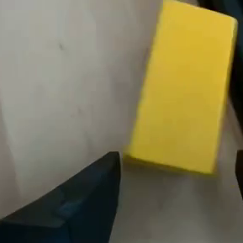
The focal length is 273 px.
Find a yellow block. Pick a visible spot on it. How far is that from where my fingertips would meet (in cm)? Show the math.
Where the fingertips would meet: at (174, 165), depth: about 10.9 cm
Yellow block: at (183, 88), depth: about 9.2 cm
Forward = object depth - fingertip depth = 9.2 - 10.9 = -1.7 cm
Right of the fingertips: about 0.1 cm
Down from the fingertips: about -2.9 cm
Total distance = sqrt(forward^2 + right^2 + down^2) = sqrt((-1.7)^2 + 0.1^2 + (-2.9)^2) = 3.4 cm
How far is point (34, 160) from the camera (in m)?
0.111
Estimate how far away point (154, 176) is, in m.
0.117
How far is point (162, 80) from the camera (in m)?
0.092
